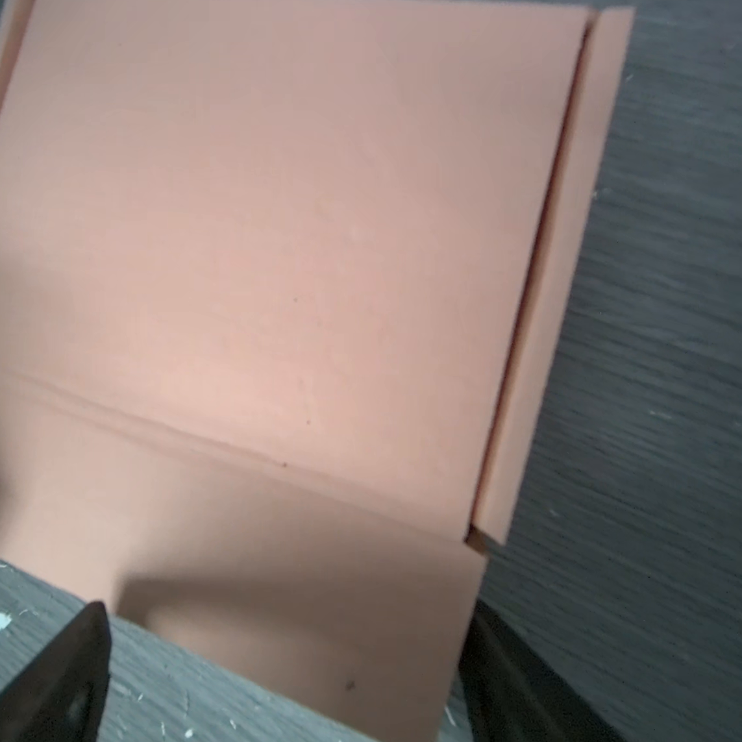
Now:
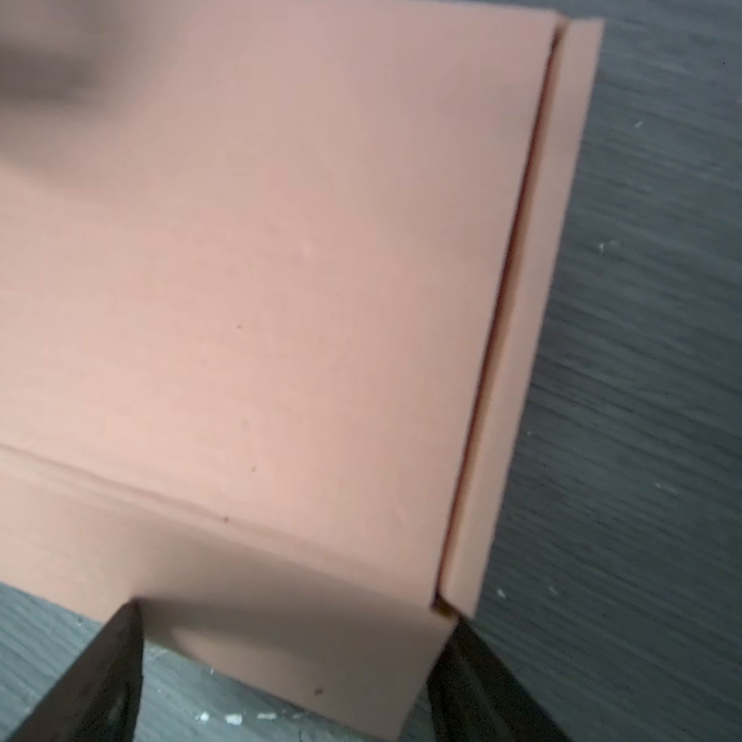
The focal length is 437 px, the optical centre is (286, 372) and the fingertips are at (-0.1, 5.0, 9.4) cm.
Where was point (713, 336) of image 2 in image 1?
[703, 271]
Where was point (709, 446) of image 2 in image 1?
[702, 374]
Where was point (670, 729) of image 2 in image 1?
[667, 635]
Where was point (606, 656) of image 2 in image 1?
[605, 571]
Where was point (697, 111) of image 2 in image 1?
[687, 60]
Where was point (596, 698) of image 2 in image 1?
[596, 609]
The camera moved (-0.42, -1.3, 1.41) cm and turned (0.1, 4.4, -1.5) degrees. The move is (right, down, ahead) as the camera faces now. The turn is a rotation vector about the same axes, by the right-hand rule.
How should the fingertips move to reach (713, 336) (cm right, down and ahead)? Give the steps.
In image 1: (703, 271)
Lens distortion: small
Corrected for the turn = (703, 271) rotated by (-0.1, -4.4, 1.5) degrees = (645, 288)
Shift in x = 645 - 713 = -68 px
Pixels from centre = 645 - 286 = 359 px
Depth = (focal length * move right - pixels from centre * move ahead) / shift = (437 * (-0.42) - 359 * 1.41) / (-68) = (-183.54 - 506.19) / (-68) = -689.73 / (-68) = 10.1 cm
Right of the camera = (x - centre x) * depth / focal length = (713 - 286) * 10.1 / 437 = 9.9 cm
Down from the camera = (y - centre y) * depth / focal length = (336 - 372) * 10.1 / 437 = -0.8 cm
From the fingertips = (right, down, depth) - fingertips = (9.9, -0.8, 10.1) - (-0.1, 5.0, 9.4) = (10.0, -5.8, 0.7) cm
Between the fingers? no
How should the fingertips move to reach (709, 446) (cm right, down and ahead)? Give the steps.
In image 1: (702, 374)
Lens distortion: small
Corrected for the turn = (702, 374) rotated by (-0.1, -4.4, 1.5) degrees = (642, 384)
Shift in x = 642 - 709 = -67 px
Pixels from centre = 642 - 286 = 356 px
Depth = (focal length * move right - pixels from centre * move ahead) / shift = (437 * (-0.42) - 356 * 1.41) / (-67) = (-183.54 - 501.96) / (-67) = -685.5 / (-67) = 10.2 cm
Right of the camera = (x - centre x) * depth / focal length = (709 - 286) * 10.2 / 437 = 9.9 cm
Down from the camera = (y - centre y) * depth / focal length = (446 - 372) * 10.2 / 437 = 1.7 cm
From the fingertips = (right, down, depth) - fingertips = (9.9, 1.7, 10.2) - (-0.1, 5.0, 9.4) = (10.0, -3.3, 0.8) cm
Between the fingers? no
